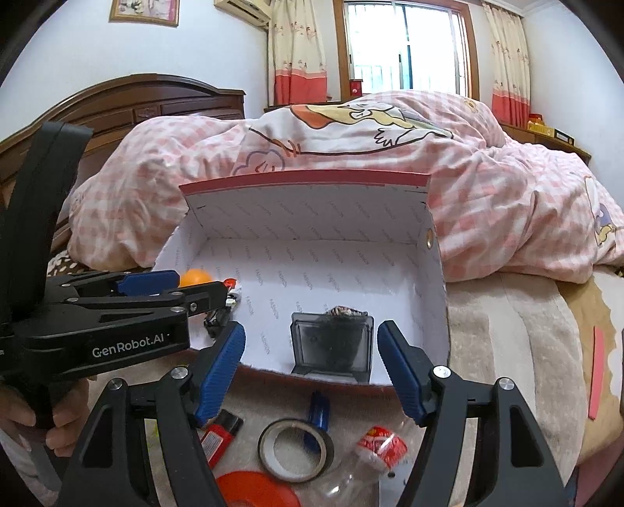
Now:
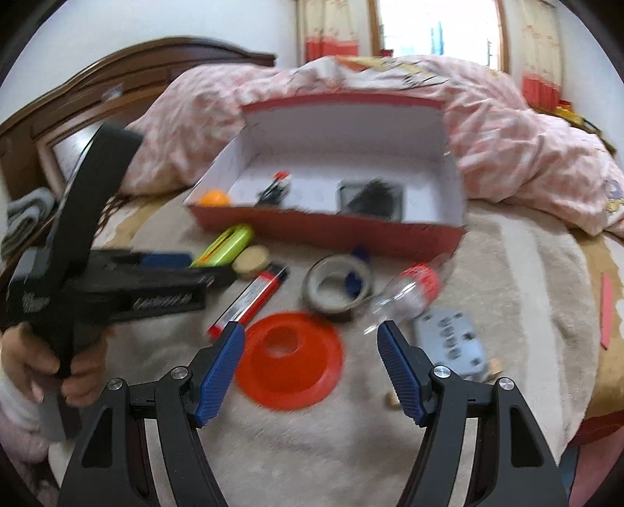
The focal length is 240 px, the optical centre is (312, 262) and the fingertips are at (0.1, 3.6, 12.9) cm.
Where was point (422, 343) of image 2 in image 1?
out of view
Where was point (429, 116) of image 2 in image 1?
[408, 195]
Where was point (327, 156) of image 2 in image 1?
[284, 246]
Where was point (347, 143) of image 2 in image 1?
[307, 229]
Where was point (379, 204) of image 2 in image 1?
[342, 339]
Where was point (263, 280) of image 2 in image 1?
[215, 437]
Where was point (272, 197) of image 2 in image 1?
[218, 321]
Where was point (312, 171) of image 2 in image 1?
[267, 268]
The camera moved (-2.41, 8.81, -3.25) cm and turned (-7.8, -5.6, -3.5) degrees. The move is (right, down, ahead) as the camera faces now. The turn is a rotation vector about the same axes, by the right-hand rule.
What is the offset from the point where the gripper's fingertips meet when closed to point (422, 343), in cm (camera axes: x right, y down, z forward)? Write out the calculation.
Same point in image 1: out of view, so can't triangulate
Estimated depth ≈ 12.7 cm
Right of the camera ≈ 6.6 cm
Down from the camera ≈ 4.9 cm
From the fingertips = (right, down, depth) − fingertips = (6.6, 4.9, 12.7) − (0.1, 3.6, 12.9) = (6.5, 1.3, -0.2) cm
If I closed now, would that point be between the fingertips? no
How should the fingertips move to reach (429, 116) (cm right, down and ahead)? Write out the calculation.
Same point in image 1: (408, 195)
Lens distortion: too large to triangulate
Estimated depth ≈ 21.9 cm
Right of the camera ≈ 13.8 cm
Down from the camera ≈ -17.1 cm
From the fingertips = (right, down, depth) − fingertips = (13.8, -17.1, 21.9) − (0.1, 3.6, 12.9) = (13.7, -20.7, 9.0) cm
If I closed now, would that point be between the fingertips? no
